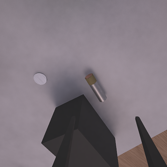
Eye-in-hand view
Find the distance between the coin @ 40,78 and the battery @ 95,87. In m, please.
0.092 metres
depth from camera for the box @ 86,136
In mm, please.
188 millimetres
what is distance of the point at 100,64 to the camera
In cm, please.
21.9 centimetres
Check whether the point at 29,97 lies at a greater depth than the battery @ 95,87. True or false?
true
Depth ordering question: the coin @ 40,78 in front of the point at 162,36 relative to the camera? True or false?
false
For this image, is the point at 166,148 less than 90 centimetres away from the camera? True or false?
false
